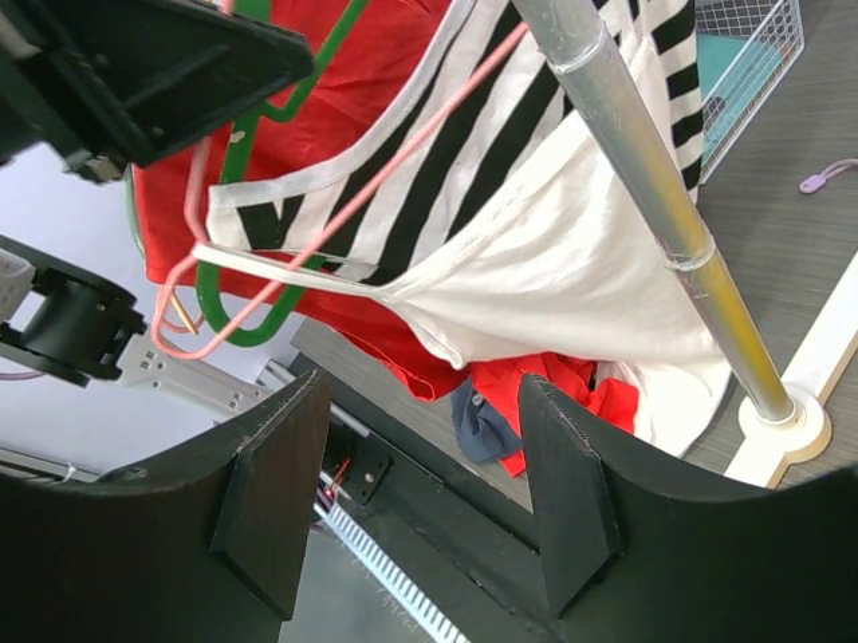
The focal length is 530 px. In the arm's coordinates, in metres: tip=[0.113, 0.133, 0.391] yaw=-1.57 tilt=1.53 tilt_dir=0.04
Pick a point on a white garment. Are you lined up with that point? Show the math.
White garment: pixel (558, 271)
Spot straight below the gripper: (735, 588)
Offset right in the image ≈ -0.009 m
Offset up in the image ≈ 0.157 m
Image right, in the arm's axes = (cos(yaw), sin(yaw)) = (cos(-1.57), sin(-1.57)) = (0.001, -1.000)
Image up, in the arm's axes = (-sin(yaw), cos(yaw)) = (1.000, 0.001)
Move = offset right × image right + offset up × image up = -0.009 × (0.001, -1.000) + 0.157 × (1.000, 0.001) = (0.157, 0.009) m
Target = tip + move = (0.113, 0.133) + (0.157, 0.009) = (0.270, 0.142) m
Length of the move = √(0.157² + 0.009²) = 0.157 m
Lined up (within 0.02 m)? 0.157 ≥ 0.02, so no
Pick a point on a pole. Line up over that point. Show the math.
Pole: pixel (567, 27)
Spot straight below the gripper: (735, 588)
Offset right in the image ≈ 0.068 m (as if seen from straight overhead; perspective puts the point's pixel left of the landing spot)
Offset up in the image ≈ 0.102 m
Image right, in the arm's axes = (cos(yaw), sin(yaw)) = (cos(-1.57), sin(-1.57)) = (0.001, -1.000)
Image up, in the arm's axes = (-sin(yaw), cos(yaw)) = (1.000, 0.001)
Move = offset right × image right + offset up × image up = 0.068 × (0.001, -1.000) + 0.102 × (1.000, 0.001) = (0.102, -0.068) m
Target = tip + move = (0.113, 0.133) + (0.102, -0.068) = (0.215, 0.065) m
Length of the move = √(0.102² + (-0.068)²) = 0.123 m
Lined up before the move (within 0.02 m)? 0.123 ≥ 0.02, so no
